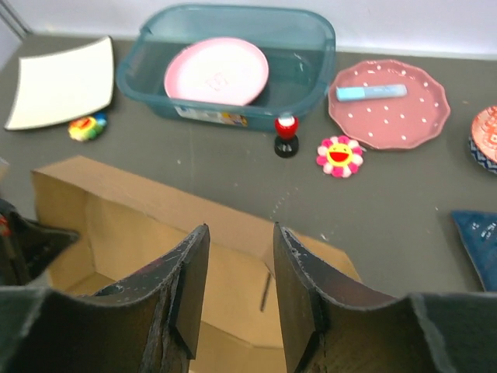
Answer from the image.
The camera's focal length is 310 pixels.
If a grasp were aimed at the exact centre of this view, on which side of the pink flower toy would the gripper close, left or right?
left

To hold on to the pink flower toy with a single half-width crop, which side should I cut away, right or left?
left

